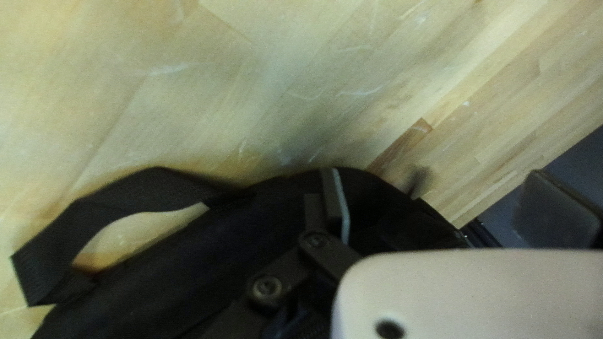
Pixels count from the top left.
the depth at the spot at pixel (x=56, y=32) (cm)? Number only.

9.8

Please compute the straight-line distance between the spot at pixel (x=56, y=32) and the spot at pixel (x=205, y=265). (in cm) Number only.

12.3

Looking at this photo, what's the depth of the spot at pixel (x=215, y=168) (cm)? Number only.

17.3

